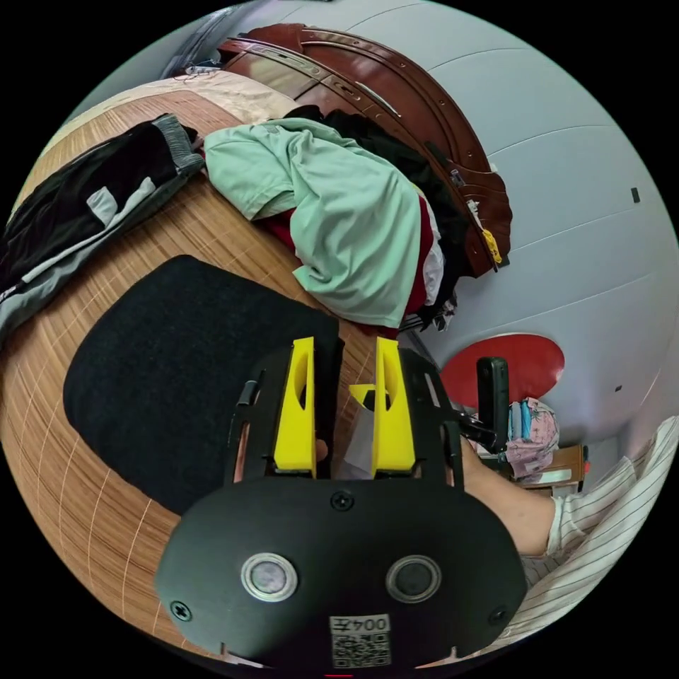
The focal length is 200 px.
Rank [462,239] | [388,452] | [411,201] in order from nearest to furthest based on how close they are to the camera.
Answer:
[388,452]
[411,201]
[462,239]

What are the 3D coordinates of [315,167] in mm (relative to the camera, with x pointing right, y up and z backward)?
(-49, 345, -295)

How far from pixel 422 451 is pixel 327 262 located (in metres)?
0.35

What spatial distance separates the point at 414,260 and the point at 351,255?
0.573ft

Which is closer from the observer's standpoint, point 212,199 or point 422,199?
point 212,199

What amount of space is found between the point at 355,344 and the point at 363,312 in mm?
81

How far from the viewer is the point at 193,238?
28.5 cm

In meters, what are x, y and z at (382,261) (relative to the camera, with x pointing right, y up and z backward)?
(0.090, 0.182, -0.404)

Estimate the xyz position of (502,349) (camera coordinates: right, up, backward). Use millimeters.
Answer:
(1407, -36, -1397)

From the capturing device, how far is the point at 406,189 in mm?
371

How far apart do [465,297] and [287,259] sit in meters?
1.47

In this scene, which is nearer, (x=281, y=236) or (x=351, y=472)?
(x=281, y=236)

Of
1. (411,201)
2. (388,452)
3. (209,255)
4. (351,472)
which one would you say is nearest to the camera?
(388,452)

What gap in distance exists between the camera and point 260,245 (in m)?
0.38

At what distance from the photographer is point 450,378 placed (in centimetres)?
200.9

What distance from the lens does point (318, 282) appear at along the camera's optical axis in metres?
0.38

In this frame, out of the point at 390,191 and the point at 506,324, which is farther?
the point at 506,324

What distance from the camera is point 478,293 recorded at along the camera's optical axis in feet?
4.25

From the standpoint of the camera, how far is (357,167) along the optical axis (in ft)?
1.08

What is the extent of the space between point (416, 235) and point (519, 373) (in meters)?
1.84

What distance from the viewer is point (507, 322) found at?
1339mm

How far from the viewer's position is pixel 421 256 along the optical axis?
1.608 ft

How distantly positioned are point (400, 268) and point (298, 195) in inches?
10.59
